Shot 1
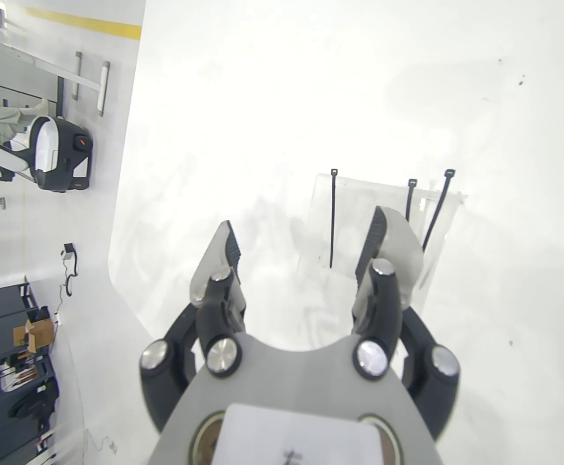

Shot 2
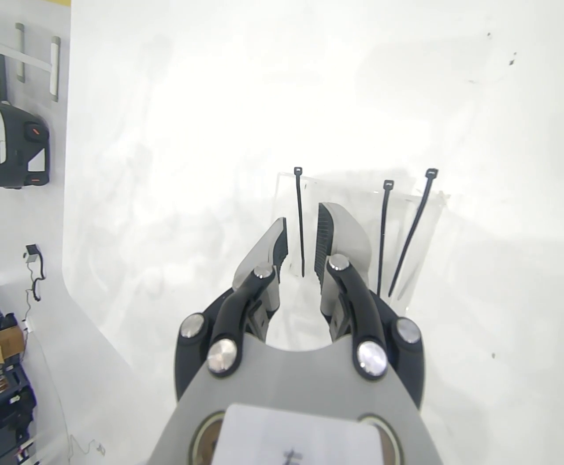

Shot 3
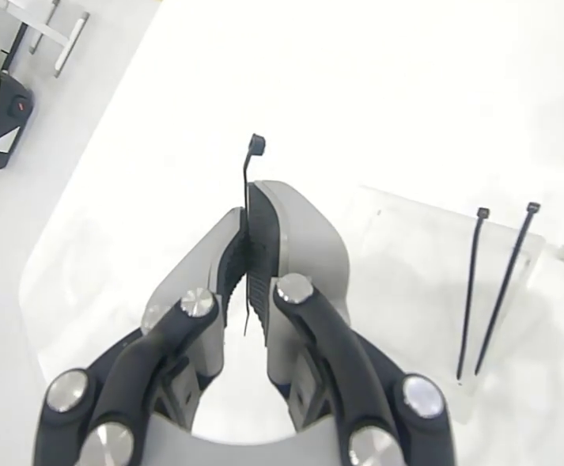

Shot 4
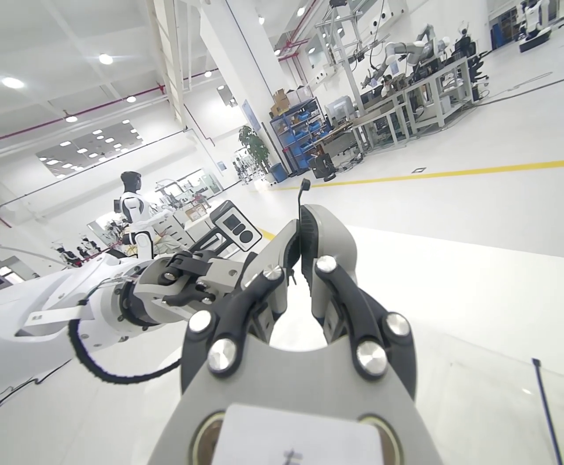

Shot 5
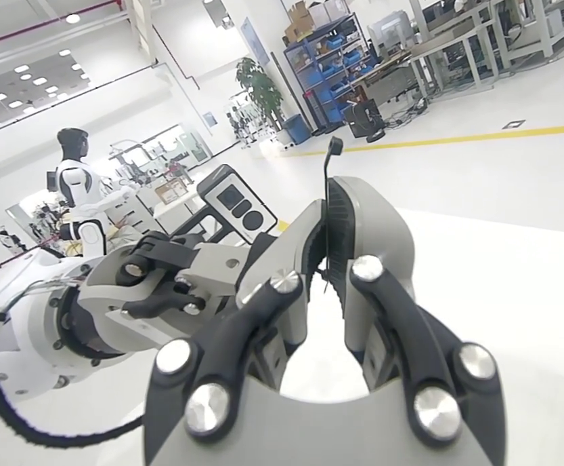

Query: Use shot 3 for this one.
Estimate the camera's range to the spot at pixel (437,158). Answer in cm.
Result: approximately 23.5cm
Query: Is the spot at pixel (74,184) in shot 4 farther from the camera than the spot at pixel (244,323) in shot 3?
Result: yes
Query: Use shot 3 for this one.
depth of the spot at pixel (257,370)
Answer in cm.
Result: approximately 27.4cm
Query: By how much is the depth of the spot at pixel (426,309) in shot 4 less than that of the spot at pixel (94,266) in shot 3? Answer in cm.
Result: 13.0cm
